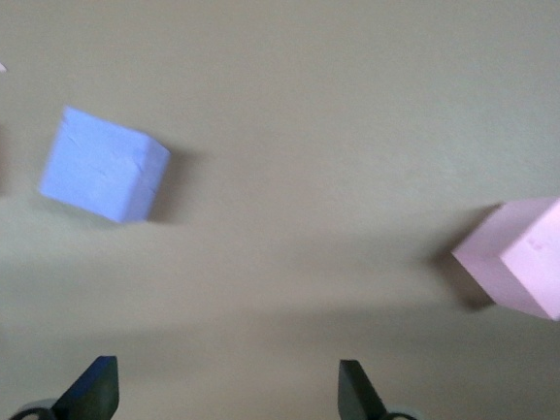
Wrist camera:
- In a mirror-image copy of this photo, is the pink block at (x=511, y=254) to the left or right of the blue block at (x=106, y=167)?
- left
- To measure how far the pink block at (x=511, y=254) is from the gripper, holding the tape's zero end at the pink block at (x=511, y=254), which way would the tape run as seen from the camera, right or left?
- left
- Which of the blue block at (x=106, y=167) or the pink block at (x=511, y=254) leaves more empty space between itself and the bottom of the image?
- the blue block
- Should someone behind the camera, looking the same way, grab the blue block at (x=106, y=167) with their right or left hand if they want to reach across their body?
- right
